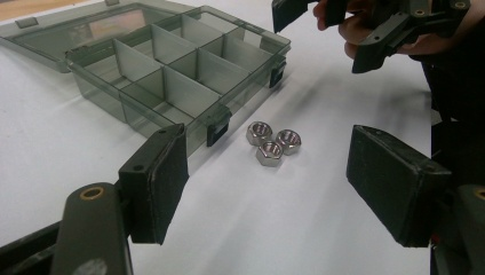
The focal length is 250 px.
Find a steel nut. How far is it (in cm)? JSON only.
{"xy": [270, 150], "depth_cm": 21.2}
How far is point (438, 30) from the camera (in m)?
0.160
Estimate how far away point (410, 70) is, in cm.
38.9
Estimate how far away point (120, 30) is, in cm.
33.0
